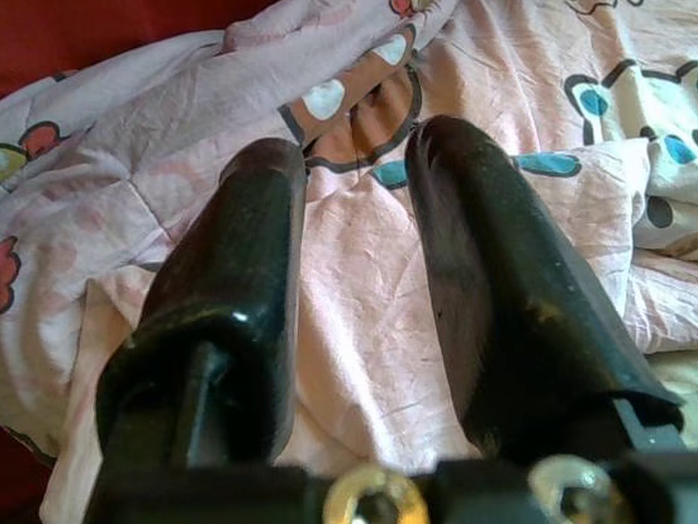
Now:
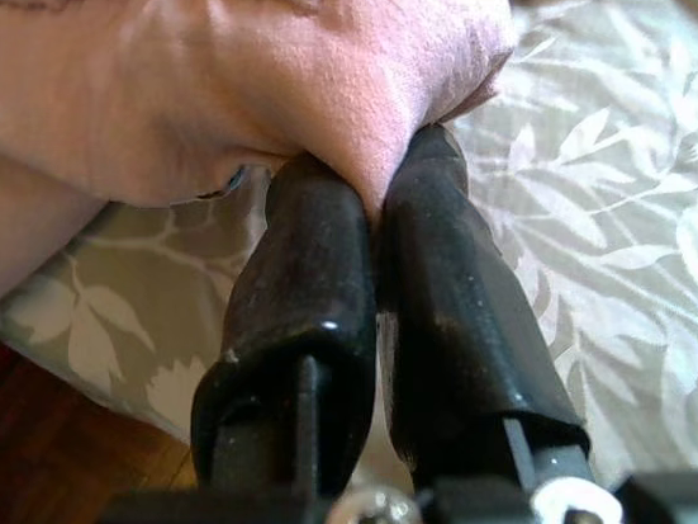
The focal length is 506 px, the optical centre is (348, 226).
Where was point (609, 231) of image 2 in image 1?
out of view
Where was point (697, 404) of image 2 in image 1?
out of view
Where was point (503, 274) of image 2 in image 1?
on the gripper
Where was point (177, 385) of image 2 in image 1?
out of view
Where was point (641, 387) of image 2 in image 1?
out of view
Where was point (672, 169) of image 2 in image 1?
out of view
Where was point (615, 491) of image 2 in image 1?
on the gripper
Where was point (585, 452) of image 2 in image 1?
on the gripper
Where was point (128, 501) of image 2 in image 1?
on the gripper
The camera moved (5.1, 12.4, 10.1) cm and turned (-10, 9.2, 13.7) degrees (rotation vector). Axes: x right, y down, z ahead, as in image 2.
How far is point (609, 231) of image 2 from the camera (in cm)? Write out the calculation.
Same point in image 1: out of view, so can't triangulate
Depth by eye ≈ 21.9 cm
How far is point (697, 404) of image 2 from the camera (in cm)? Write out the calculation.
Same point in image 1: out of view, so can't triangulate
Depth by eye ≈ 19.1 cm
